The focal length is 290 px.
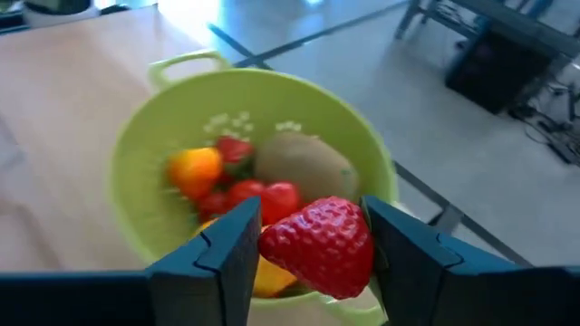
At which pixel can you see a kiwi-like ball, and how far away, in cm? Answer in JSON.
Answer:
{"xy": [304, 167], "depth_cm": 17.0}

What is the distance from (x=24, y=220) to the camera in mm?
316

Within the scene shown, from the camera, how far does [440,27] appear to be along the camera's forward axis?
3.02 m

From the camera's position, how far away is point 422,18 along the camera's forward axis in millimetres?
3024

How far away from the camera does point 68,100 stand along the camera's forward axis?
24.4 centimetres

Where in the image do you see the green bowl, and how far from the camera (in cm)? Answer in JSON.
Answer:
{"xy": [208, 104], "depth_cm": 20.1}

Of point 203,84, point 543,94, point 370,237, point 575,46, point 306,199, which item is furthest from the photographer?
point 543,94

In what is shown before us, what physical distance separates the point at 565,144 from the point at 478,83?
0.75 m

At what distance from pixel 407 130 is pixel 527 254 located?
0.92 m

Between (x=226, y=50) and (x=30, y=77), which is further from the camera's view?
(x=226, y=50)

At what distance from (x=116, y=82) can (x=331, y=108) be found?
0.20m

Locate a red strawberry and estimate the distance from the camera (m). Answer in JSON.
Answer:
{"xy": [319, 244], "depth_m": 0.087}

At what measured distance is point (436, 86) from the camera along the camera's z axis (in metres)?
2.32

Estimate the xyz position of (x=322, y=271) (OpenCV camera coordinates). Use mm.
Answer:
(10, 32, 87)

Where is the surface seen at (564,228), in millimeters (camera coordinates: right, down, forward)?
(1575, 383, 1653)

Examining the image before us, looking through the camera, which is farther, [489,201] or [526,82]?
[526,82]

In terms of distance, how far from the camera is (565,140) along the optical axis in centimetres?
212.5

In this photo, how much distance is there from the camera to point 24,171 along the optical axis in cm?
35.0

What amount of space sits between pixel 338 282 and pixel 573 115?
9.968 ft

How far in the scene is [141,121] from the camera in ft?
0.53
